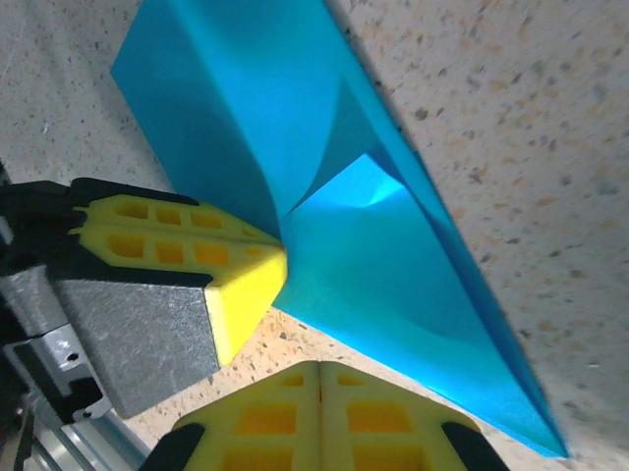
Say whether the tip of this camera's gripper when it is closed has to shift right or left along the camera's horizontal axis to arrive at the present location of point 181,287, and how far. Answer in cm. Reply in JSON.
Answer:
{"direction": "left", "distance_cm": 3.6}

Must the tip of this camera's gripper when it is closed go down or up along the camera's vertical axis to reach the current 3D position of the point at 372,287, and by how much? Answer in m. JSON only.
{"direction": "up", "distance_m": 0.019}

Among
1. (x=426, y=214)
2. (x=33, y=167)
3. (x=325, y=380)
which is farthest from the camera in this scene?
(x=33, y=167)

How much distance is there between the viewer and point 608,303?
0.091 m

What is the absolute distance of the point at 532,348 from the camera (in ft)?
0.330

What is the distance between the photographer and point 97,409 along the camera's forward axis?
4.65 inches

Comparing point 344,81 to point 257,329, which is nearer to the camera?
point 344,81

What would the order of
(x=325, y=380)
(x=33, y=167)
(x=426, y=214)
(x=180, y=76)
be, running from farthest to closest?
(x=33, y=167) > (x=180, y=76) > (x=426, y=214) > (x=325, y=380)

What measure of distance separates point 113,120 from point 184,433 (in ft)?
0.587

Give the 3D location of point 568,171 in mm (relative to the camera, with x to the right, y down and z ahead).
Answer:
(62, -17, 93)

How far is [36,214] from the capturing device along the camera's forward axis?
10.2cm

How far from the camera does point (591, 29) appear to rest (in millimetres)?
89

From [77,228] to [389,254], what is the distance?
0.293ft

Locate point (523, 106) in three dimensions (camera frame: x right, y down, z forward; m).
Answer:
(0.053, -0.034, 0.097)

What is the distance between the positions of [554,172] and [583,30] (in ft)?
0.108

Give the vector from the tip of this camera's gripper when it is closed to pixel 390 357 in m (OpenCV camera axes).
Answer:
(0.022, 0.003, 0.029)

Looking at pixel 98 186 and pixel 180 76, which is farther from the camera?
pixel 180 76

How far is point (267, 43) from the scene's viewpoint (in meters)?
0.129

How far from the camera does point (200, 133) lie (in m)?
0.151

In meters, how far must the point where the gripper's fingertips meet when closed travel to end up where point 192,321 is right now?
0.039

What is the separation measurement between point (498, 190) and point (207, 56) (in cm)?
11.0

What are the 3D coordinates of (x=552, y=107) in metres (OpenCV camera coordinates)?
(0.058, -0.033, 0.094)

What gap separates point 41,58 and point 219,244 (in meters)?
0.203

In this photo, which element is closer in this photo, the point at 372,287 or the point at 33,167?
the point at 372,287

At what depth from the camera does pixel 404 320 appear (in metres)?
0.118

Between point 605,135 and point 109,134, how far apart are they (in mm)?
205

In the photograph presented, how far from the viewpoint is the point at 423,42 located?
109mm
